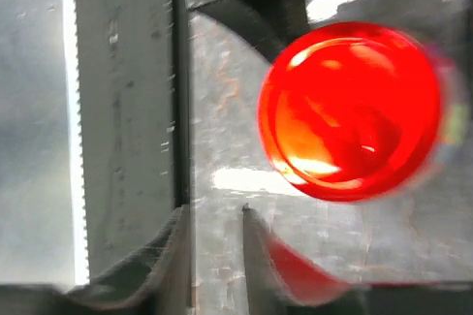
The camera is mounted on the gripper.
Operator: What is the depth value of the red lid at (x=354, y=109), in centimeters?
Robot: About 12.6 cm.
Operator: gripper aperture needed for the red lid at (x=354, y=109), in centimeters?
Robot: About 6.2 cm.
